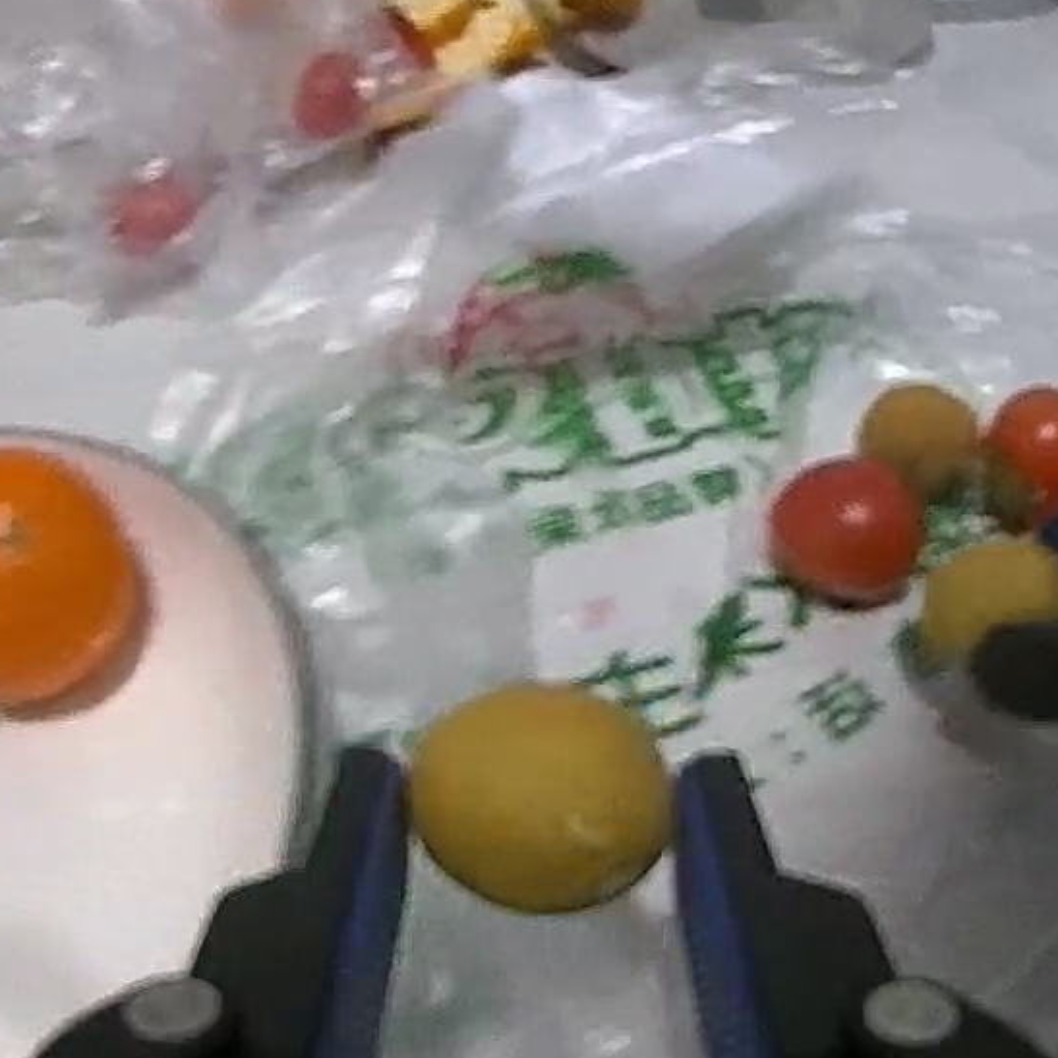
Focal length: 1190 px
camera proximity the yellow-green round fruit at x=532, y=786 vs the tomato at x=844, y=525: yellow-green round fruit
breadth of the tomato at x=844, y=525 (m): 0.030
the yellow-green round fruit at x=532, y=786 measured width (m): 0.026
